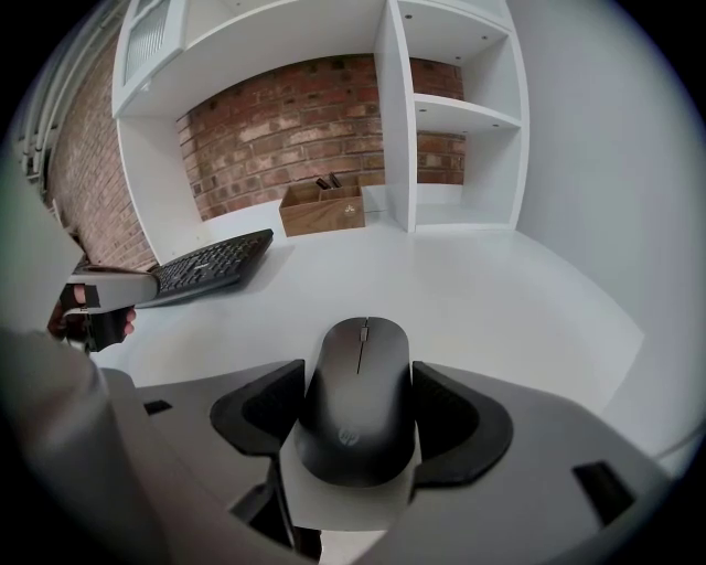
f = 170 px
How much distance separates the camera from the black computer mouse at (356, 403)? Maybe 0.071 m.
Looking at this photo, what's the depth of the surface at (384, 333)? Roughly 0.105 m from the viewpoint.
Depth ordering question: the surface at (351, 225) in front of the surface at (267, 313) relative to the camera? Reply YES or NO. NO
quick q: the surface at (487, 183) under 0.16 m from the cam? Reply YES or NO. NO
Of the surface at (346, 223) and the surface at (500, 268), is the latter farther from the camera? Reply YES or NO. NO
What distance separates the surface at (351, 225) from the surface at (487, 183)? Just about 0.395 m.
